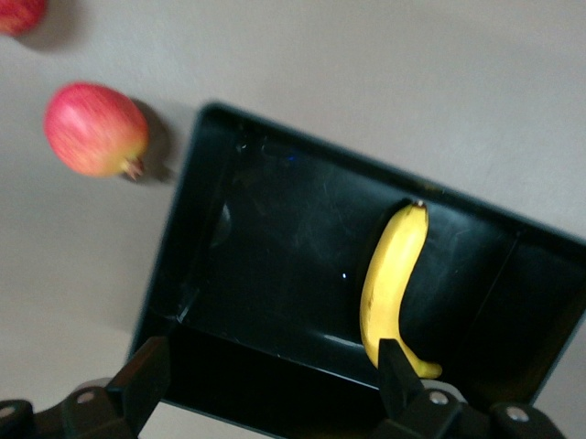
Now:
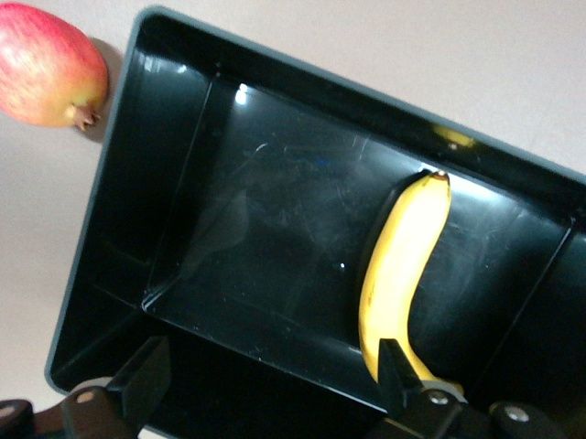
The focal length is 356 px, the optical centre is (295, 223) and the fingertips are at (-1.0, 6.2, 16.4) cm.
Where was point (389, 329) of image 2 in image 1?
[385, 327]
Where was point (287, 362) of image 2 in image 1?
[302, 356]
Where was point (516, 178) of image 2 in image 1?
[474, 209]
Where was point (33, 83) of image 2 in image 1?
[100, 147]
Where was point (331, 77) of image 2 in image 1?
[337, 148]
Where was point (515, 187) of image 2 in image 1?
[474, 211]
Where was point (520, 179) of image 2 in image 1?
[477, 210]
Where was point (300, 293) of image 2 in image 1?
[311, 299]
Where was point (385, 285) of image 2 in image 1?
[381, 292]
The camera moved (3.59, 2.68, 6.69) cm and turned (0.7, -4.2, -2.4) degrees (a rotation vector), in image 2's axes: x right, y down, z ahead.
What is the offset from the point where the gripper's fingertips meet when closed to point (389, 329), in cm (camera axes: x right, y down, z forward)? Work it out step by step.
Same point in image 1: (385, 327)
Lens distortion: small
Without the rotation = (385, 327) rotated by (-0.7, 4.2, 2.4) degrees = (409, 338)
Parallax in x = 409 - 389 = 20 px
Pixels from centre = 409 - 295 = 114 px
Depth = (focal length * move right - pixels from centre * move ahead) / parallax = (356 * 3.59 - 114 * 6.69) / 20 = (1278.04 - 762.66) / 20 = 515.38 / 20 = 25.8 cm
Right of the camera = (x - centre x) * depth / focal length = (389 - 295) * 25.8 / 356 = 6.8 cm
Down from the camera = (y - centre y) * depth / focal length = (329 - 223) * 25.8 / 356 = 7.7 cm
From the fingertips = (right, down, depth) - fingertips = (6.8, 7.7, 25.8) - (-1.0, 6.2, 16.4) = (7.8, 1.5, 9.4) cm
Between the fingers? no
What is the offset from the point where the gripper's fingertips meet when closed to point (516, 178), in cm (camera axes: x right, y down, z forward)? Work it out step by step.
Same point in image 1: (474, 209)
Lens distortion: small
Without the rotation = (474, 209) rotated by (-0.7, 4.2, 2.4) degrees = (508, 221)
Parallax in y = 221 - 178 = 43 px
Pixels from centre = 221 - 223 = -2 px
Depth = (focal length * move down - pixels from centre * move ahead) / parallax = (356 * 2.68 - (-2) * 6.69) / 43 = (954.08 - (-13.38)) / 43 = 967.46 / 43 = 22.5 cm
Right of the camera = (x - centre x) * depth / focal length = (516 - 295) * 22.5 / 356 = 14.0 cm
Down from the camera = (y - centre y) * depth / focal length = (178 - 223) * 22.5 / 356 = -2.8 cm
From the fingertips = (right, down, depth) - fingertips = (14.0, -2.8, 22.5) - (-1.0, 6.2, 16.4) = (15.0, -9.0, 6.1) cm
Between the fingers? no
